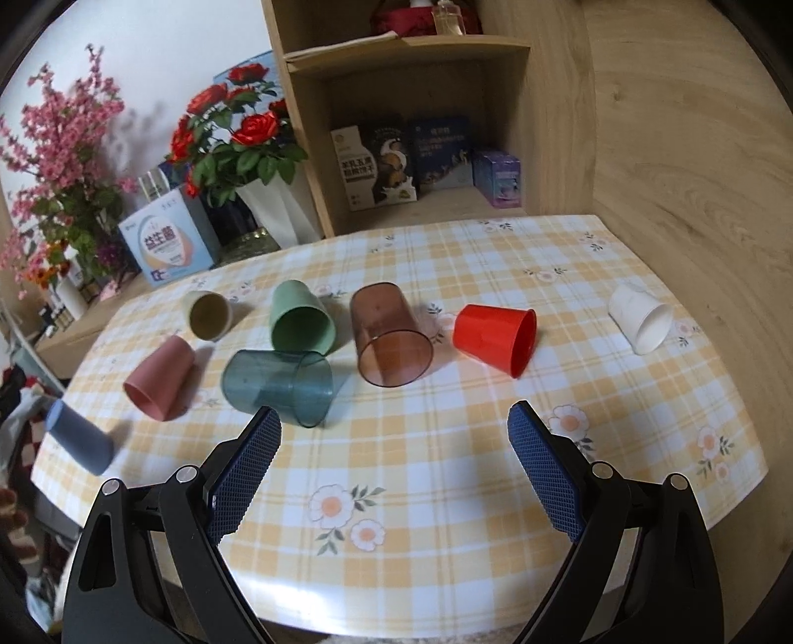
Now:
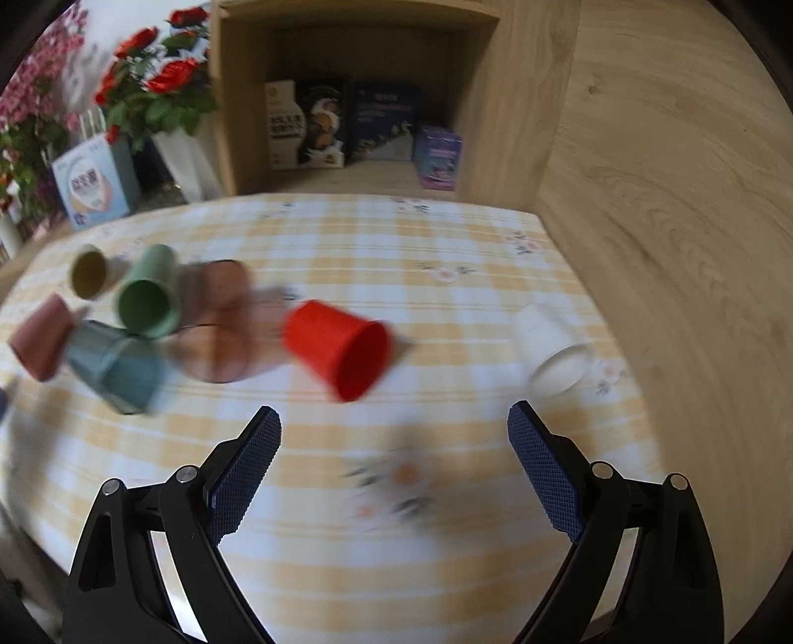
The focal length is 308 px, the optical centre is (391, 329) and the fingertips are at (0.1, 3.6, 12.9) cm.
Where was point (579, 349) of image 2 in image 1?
[662, 312]
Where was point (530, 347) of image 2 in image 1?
[629, 316]
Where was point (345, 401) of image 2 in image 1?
[513, 379]
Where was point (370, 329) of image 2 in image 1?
[527, 317]
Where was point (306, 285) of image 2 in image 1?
[441, 300]
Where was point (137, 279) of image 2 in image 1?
[293, 307]
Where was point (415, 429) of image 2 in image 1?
[567, 390]
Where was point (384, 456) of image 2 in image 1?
[551, 413]
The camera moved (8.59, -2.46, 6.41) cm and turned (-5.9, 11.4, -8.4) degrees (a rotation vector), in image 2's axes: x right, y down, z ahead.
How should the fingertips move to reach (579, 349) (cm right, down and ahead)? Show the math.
Match in image 1: (662, 312)
Lens distortion: too large to triangulate
Depth ≈ 22.4 cm
Right of the camera ≈ 15.8 cm
Down from the camera ≈ 1.8 cm
From the fingertips = (right, down, depth) - fingertips = (15.8, 1.8, 22.4) - (0.1, 3.6, 12.9) = (15.7, -1.8, 9.5) cm
If I closed now, would that point be between the fingertips? no
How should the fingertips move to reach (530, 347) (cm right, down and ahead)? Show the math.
Match in image 1: (629, 316)
Lens distortion: too large to triangulate
Depth ≈ 23.2 cm
Right of the camera ≈ 11.4 cm
Down from the camera ≈ 1.5 cm
From the fingertips = (right, down, depth) - fingertips = (11.4, 1.5, 23.2) - (0.1, 3.6, 12.9) = (11.3, -2.1, 10.3) cm
If I closed now, would that point be between the fingertips? no
